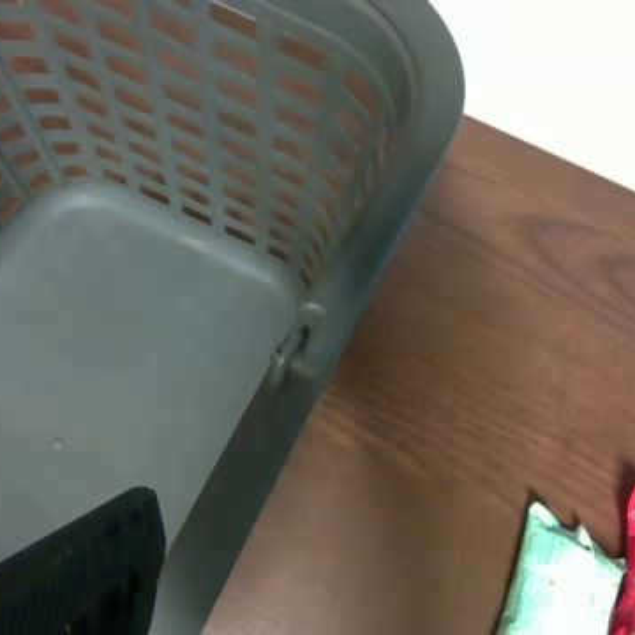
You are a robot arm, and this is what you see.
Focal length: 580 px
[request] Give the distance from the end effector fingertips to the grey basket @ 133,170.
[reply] 42 centimetres.
